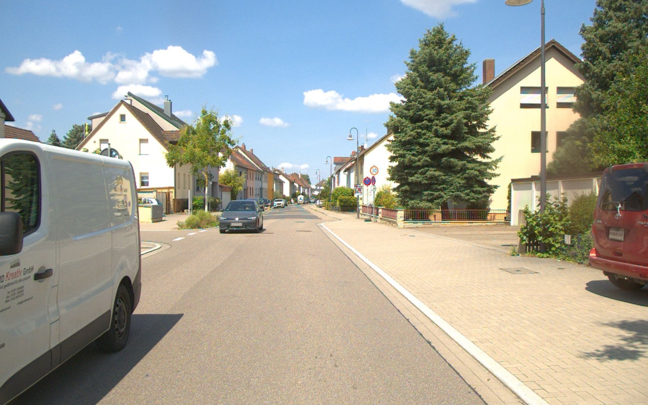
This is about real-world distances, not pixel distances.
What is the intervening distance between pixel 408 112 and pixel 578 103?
964 centimetres

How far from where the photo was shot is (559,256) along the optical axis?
13539mm

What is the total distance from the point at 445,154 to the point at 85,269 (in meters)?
28.1

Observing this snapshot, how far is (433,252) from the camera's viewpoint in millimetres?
15865

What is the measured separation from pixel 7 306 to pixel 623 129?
14.2 metres

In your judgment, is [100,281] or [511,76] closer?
[100,281]

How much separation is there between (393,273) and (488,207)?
26.5 meters

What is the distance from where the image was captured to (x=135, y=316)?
624cm

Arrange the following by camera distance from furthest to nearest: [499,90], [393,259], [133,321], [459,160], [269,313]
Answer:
[499,90], [459,160], [393,259], [269,313], [133,321]

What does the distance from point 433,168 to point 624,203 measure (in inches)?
892

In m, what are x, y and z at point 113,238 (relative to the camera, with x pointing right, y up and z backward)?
(-1.99, -0.33, -5.39)

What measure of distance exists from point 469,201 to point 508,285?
25.5m

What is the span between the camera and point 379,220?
36.9 m

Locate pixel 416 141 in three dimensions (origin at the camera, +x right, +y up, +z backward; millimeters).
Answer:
(5061, 3199, -31107)

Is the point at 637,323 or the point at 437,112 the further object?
the point at 437,112

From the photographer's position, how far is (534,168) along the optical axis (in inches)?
1451

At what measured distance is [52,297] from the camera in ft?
13.4

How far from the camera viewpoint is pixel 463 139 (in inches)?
1233

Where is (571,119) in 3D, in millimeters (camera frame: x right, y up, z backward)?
(16181, 5187, -36889)

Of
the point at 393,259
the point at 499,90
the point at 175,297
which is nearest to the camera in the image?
the point at 175,297

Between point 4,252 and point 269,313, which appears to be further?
point 269,313

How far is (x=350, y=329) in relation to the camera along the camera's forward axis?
7.01 meters

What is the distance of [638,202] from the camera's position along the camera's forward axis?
782 cm
